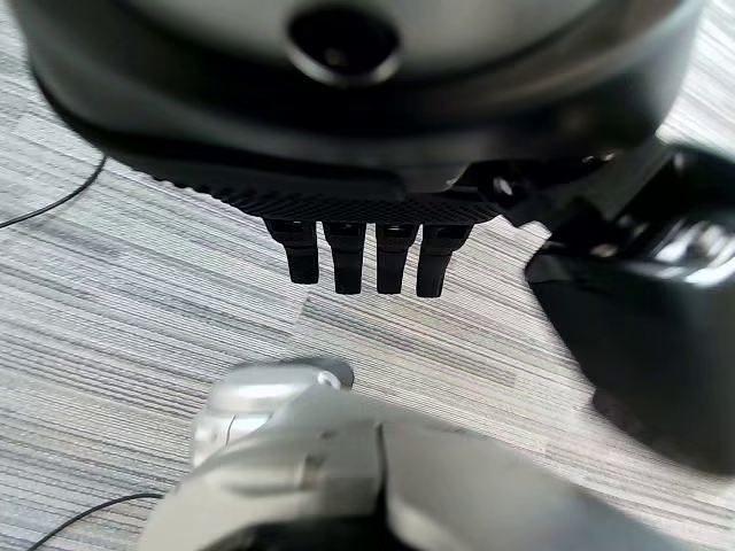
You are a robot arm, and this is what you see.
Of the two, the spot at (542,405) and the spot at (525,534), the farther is the spot at (542,405).
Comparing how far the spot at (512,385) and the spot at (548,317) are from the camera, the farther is the spot at (512,385).
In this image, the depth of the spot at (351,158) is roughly six centimetres.
